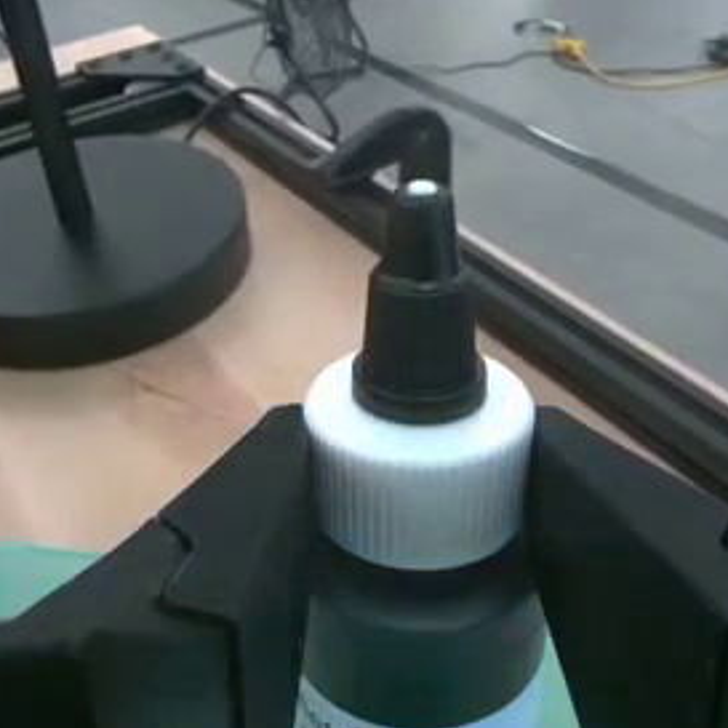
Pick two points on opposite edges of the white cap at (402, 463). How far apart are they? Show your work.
True size ≈ 2.3 cm
Edges: (316, 460), (526, 468)
Apparent size = sqrt((526 - 316)^2 + (468 - 460)^2) = 210 px
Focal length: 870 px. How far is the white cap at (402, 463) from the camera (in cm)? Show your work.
Distance = focal length * true size / apparent size = 870 * 2.3 / 210 = 9.5 cm
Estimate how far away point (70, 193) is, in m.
0.374
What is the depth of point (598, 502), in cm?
7.9
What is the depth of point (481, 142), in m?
2.338
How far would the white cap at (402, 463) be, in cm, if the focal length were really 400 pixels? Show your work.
Distance = focal length * true size / apparent size = 400 * 2.3 / 210 = 4.4 cm
